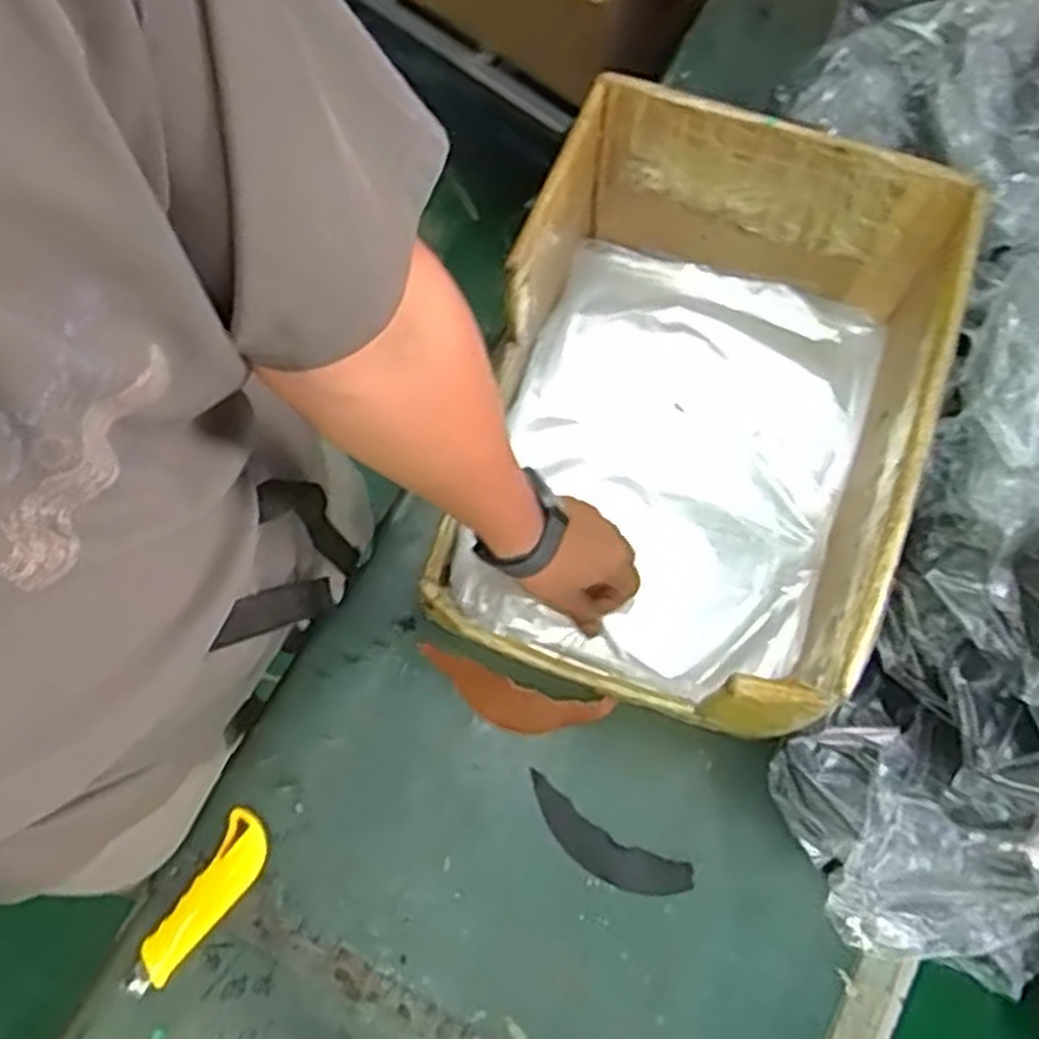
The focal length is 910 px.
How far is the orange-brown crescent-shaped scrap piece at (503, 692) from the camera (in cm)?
74.6
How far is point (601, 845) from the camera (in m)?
0.71
